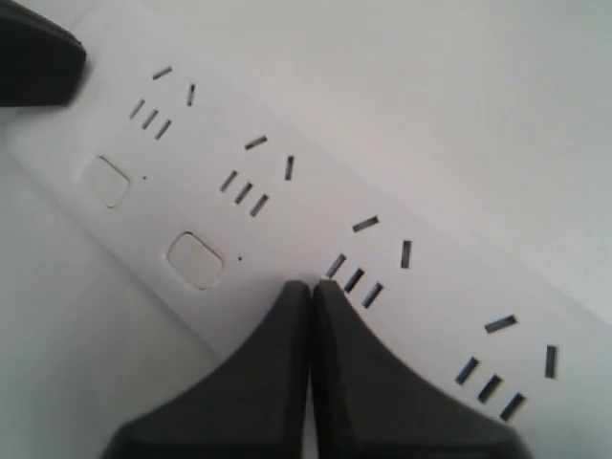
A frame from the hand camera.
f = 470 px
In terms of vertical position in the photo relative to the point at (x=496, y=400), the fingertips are further up.
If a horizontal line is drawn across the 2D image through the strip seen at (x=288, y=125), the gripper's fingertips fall below it.
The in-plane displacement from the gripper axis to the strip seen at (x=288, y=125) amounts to 6 millimeters to the left and 49 millimeters up.
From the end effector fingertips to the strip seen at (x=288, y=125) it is 62 millimeters.
